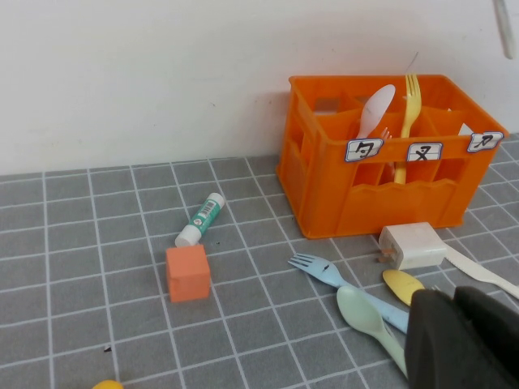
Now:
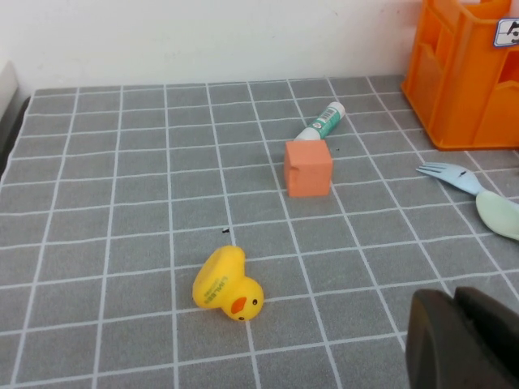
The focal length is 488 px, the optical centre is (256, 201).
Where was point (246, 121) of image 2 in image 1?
[130, 214]
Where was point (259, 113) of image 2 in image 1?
[142, 203]
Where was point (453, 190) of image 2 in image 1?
[319, 283]
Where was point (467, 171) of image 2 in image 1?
[330, 264]
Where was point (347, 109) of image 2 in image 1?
[227, 196]
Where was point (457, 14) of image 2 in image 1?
[315, 129]
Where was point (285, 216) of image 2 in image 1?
[166, 326]
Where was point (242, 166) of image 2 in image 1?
[125, 269]
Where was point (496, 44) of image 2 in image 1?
[347, 159]
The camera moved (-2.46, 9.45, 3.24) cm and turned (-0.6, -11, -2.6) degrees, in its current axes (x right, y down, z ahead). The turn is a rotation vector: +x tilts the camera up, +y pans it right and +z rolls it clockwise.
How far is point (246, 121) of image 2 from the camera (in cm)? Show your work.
Match in image 1: (130, 214)
Lens distortion: small
Corrected for the turn = (130, 214) rotated by (0.6, 11, 2.6) degrees = (226, 205)
Parallax in y = 205 − 121 = 84 px
Pixels from centre = 205 − 201 = 4 px
Depth = (focal length × move down − pixels from centre × move ahead) ÷ parallax = (488 × 9.45 − 4 × 3.24) ÷ 84 = (4611.6 − 12.96) ÷ 84 = 4598.64 ÷ 84 = 54.7 cm
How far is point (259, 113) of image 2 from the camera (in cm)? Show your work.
Match in image 1: (142, 203)
Lens distortion: small
Corrected for the turn = (142, 203) rotated by (0.6, 11, 2.6) degrees = (238, 195)
Parallax in y = 195 − 113 = 82 px
Pixels from centre = 195 − 201 = -6 px
Depth = (focal length × move down − pixels from centre × move ahead) ÷ parallax = (488 × 9.45 − (-6) × 3.24) ÷ 82 = (4611.6 − (-19.44)) ÷ 82 = 4631.04 ÷ 82 = 56.5 cm
